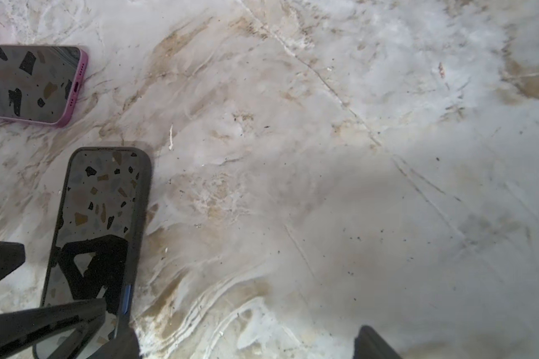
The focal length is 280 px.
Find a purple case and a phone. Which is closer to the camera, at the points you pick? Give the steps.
Purple case: pixel (24, 83), depth ≈ 26.7 cm
Phone: pixel (99, 228), depth ≈ 20.4 cm
Compare the depths: 20.4 < 26.7
Answer: phone
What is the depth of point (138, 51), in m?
0.241
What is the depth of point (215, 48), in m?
0.215
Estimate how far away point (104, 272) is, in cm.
19.6
